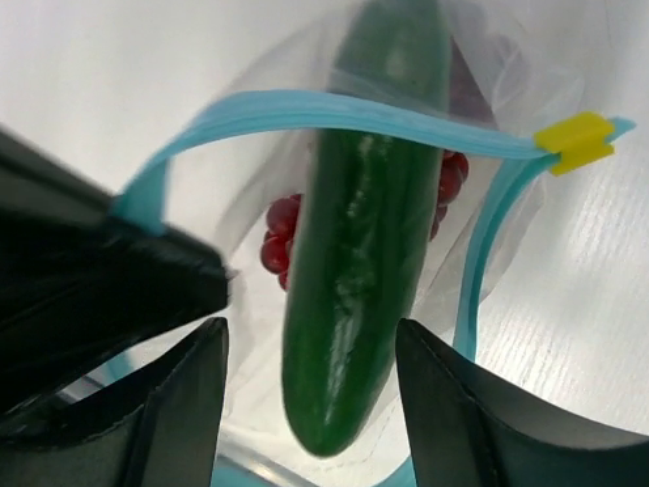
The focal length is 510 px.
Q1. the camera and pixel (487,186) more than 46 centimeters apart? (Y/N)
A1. N

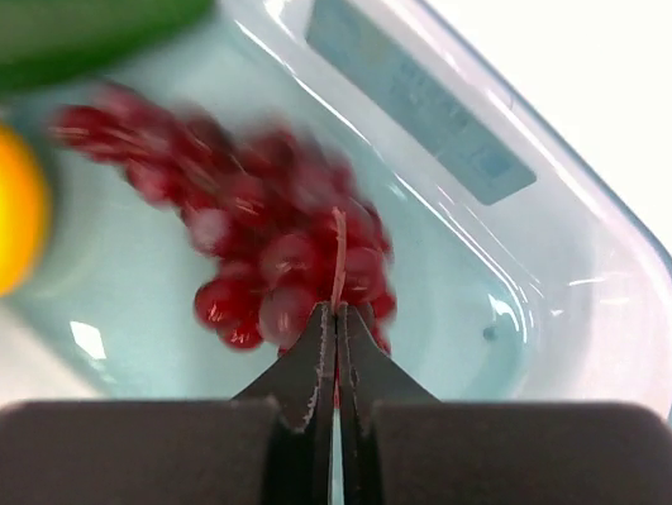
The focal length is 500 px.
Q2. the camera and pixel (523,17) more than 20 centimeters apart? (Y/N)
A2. Y

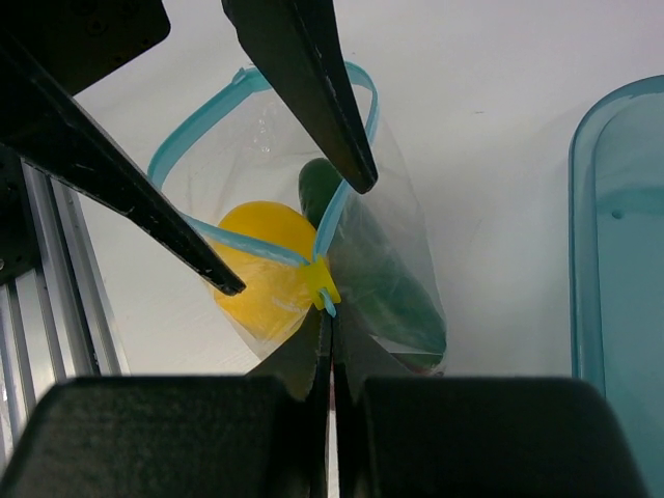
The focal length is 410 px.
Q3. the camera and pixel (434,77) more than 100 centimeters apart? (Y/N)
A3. N

